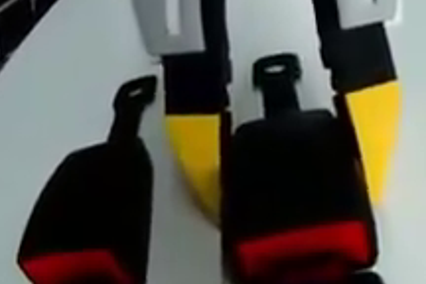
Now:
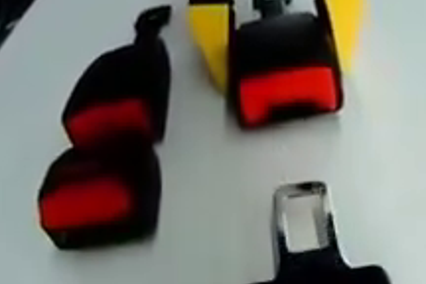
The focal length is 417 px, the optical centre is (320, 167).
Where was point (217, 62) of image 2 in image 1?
[208, 189]
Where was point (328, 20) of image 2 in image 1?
[354, 139]
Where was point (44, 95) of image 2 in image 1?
[12, 189]
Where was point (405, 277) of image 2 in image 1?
out of view
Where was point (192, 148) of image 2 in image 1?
out of view
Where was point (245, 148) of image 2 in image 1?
out of view
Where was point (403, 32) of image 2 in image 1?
out of view
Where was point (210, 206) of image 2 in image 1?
out of view
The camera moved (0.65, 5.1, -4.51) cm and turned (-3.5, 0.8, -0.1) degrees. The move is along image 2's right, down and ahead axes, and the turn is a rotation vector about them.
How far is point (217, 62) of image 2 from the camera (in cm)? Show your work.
Same point in image 1: (208, 189)
Lens distortion: too large to triangulate
Depth ≈ 20.0 cm
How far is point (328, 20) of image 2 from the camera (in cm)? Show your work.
Same point in image 1: (354, 139)
Lens distortion: too large to triangulate
Depth ≈ 19.9 cm
